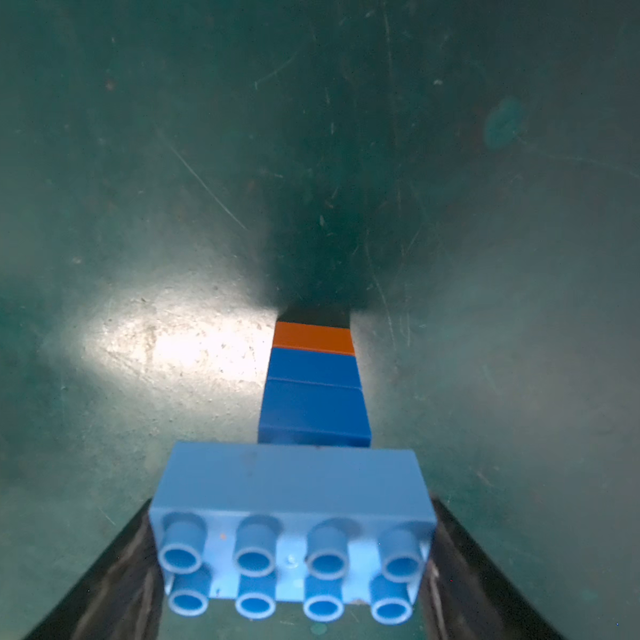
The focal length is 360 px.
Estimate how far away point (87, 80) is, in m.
0.123
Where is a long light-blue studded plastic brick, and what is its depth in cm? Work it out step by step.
Location: (289, 523)
Opposite edges: (152, 527), (430, 538)
Size in the image = √((430 − 152)² + (538 − 527)²) = 278 px
True size ≈ 6.3 cm
Distance from the camera = focal length × true size / size in the image = 360 × 6.3 / 278 = 8.2 cm
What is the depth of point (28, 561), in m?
0.224
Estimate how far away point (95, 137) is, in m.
0.130
